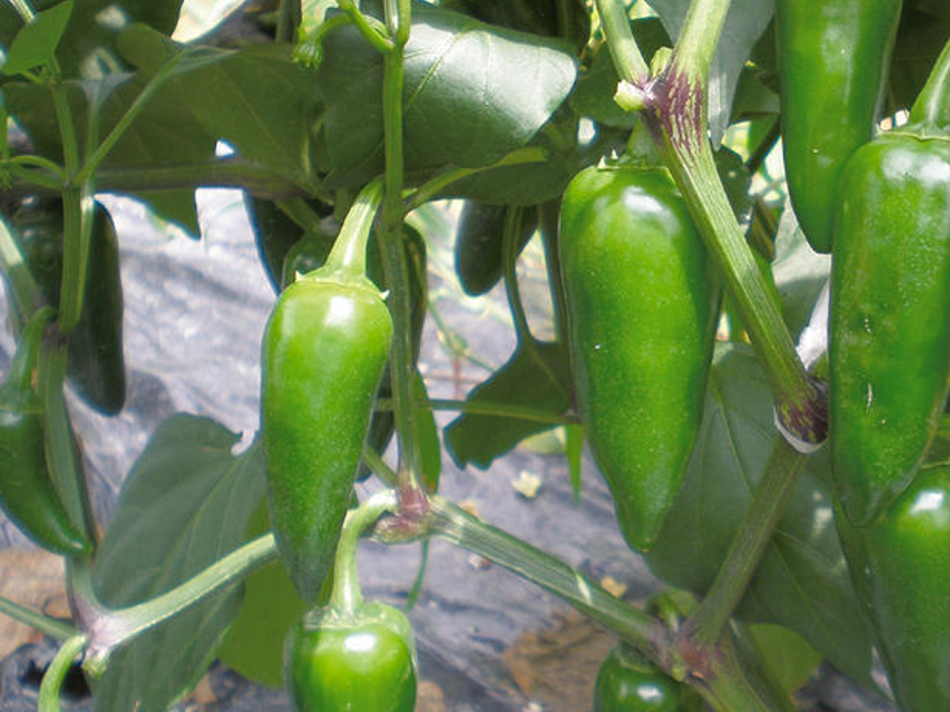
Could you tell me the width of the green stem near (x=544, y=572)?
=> 0.008 meters
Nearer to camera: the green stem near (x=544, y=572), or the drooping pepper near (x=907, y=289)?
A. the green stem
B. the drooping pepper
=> B
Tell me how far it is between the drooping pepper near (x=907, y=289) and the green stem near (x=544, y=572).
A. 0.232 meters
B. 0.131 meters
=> B
